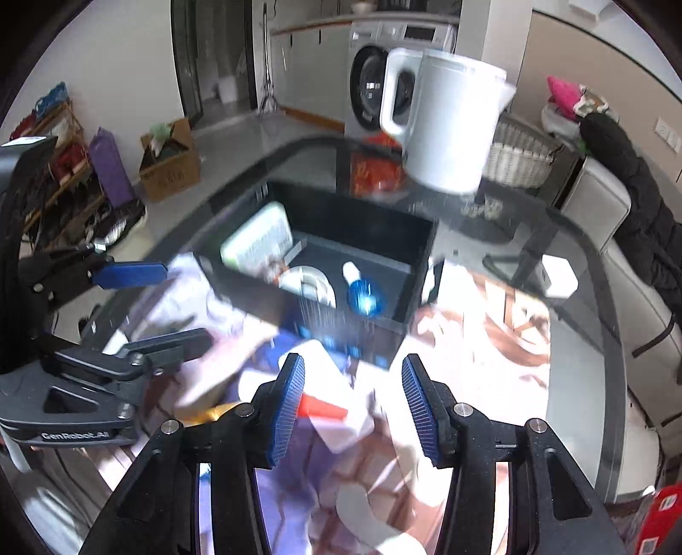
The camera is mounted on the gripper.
Query: From the camera's viewpoint, is the spot at column 260, row 324 closer in than the spot at column 342, row 463?
Result: No
Query: Who is nearer to the camera, the spot at column 437, row 209 or the spot at column 259, row 316?
Result: The spot at column 259, row 316
Query: Which lies at the greater depth: the spot at column 508, row 145 or the spot at column 372, row 190?
Result: The spot at column 508, row 145
Query: How far away does the spot at column 415, row 399 sit from the point where this was shot? In centimetres, please.
Result: 9.5 centimetres
Query: Distance from the spot at column 415, row 399 to the spot at column 508, row 145? In centimetres, please.
Result: 120.5 centimetres
Query: What is the distance between the spot at column 260, row 324 and the spot at column 437, row 209, measured point to point? In centimetres, please.
Result: 28.4 centimetres
